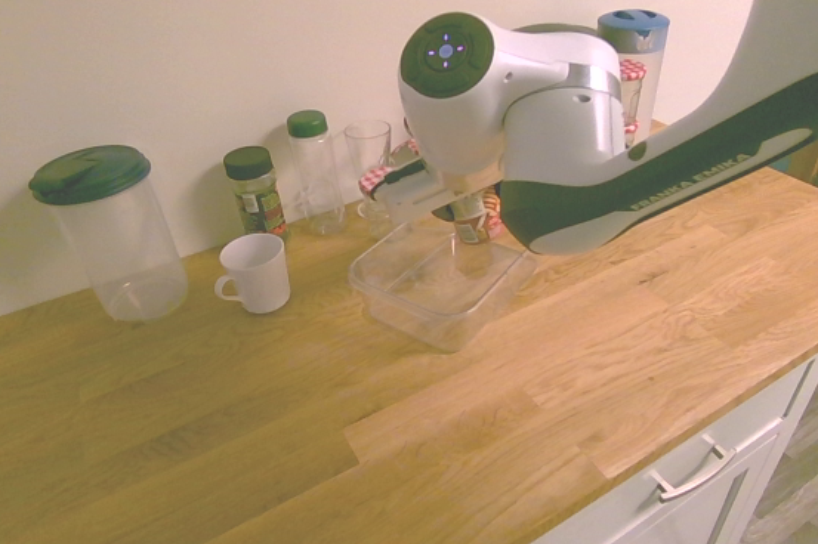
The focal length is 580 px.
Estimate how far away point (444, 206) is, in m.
0.696
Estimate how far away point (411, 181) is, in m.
0.595
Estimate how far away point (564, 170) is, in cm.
42.7
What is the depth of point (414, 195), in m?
0.607
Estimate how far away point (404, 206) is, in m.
0.622
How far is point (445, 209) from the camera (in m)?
0.708
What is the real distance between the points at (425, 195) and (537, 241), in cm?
20.2
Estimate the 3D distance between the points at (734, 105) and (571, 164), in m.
0.119
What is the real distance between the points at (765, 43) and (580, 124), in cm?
14.1
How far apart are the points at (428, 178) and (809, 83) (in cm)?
35.4
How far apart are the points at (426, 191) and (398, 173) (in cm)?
4.2
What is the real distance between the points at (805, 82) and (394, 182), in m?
0.367
